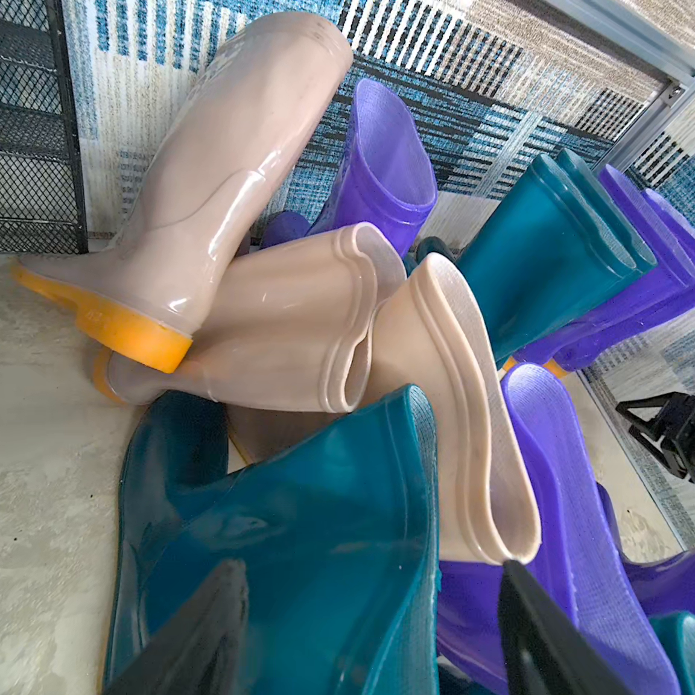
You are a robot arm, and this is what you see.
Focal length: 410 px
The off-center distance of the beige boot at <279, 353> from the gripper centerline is 6 cm left.
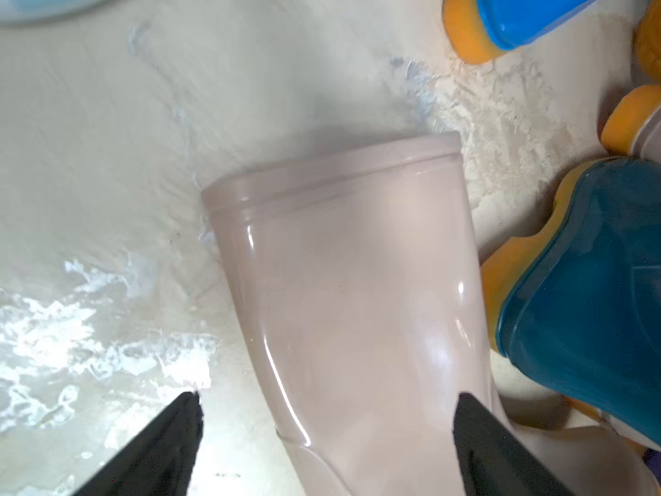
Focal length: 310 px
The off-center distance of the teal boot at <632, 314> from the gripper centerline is 16 cm right.
